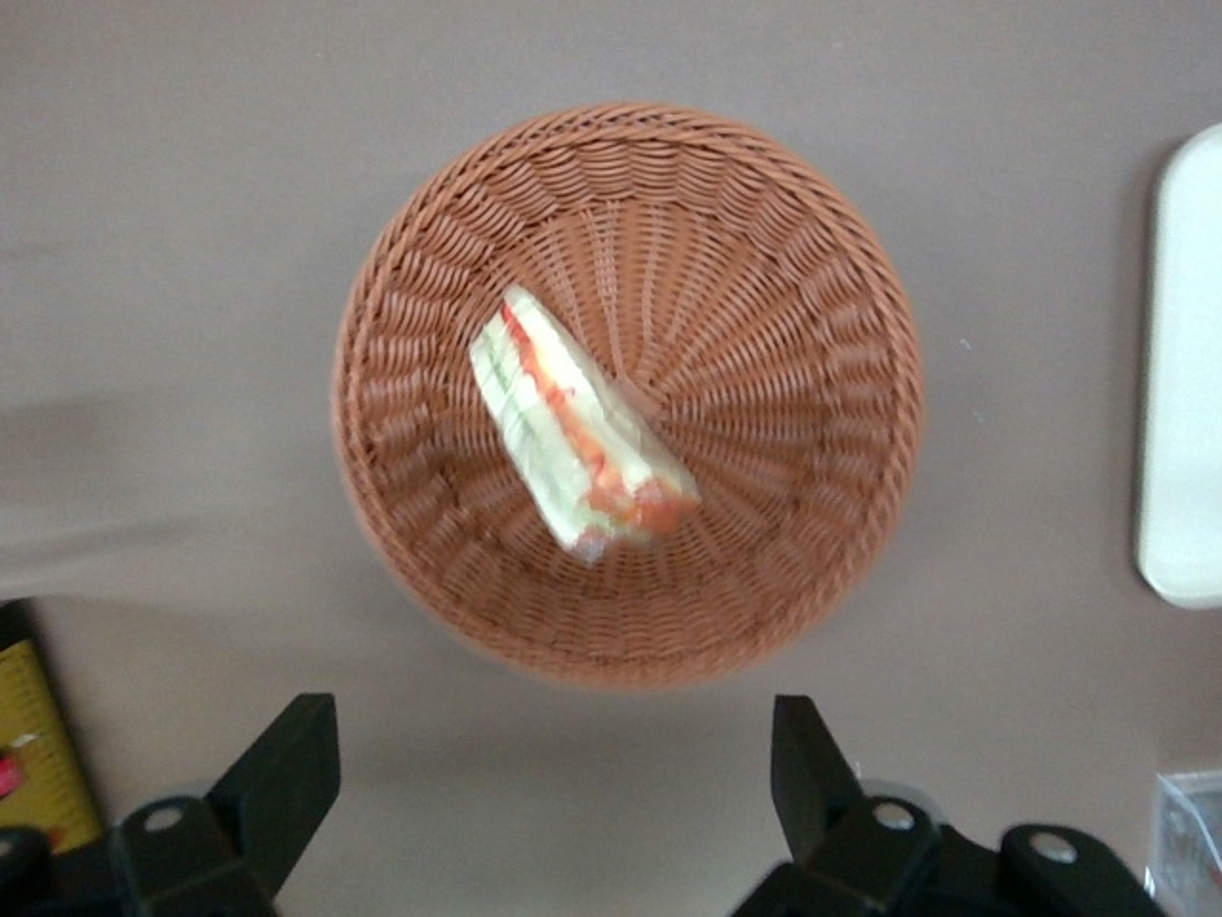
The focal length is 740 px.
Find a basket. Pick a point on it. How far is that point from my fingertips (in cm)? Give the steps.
Where the fingertips would meet: pixel (561, 705), depth ≈ 16.3 cm
Basket: pixel (728, 287), depth ≈ 39.4 cm
Ahead = object depth - fingertip depth = 39.4 - 16.3 = 23.1 cm
Right of the fingertips ≈ 7.2 cm
Down from the fingertips ≈ -14.9 cm
Distance = √(ahead² + right² + down²) = √(23.1² + 7.2² + (-14.9)²) = 28.4 cm
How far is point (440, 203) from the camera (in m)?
0.342
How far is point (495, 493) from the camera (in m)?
0.422
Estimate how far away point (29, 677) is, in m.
0.444
